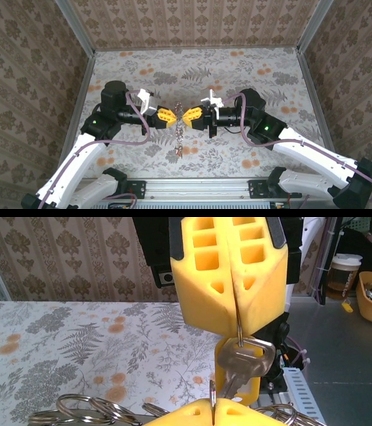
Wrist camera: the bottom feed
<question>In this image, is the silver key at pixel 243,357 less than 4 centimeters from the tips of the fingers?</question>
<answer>yes</answer>
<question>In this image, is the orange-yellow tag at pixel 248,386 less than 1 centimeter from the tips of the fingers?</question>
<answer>no</answer>
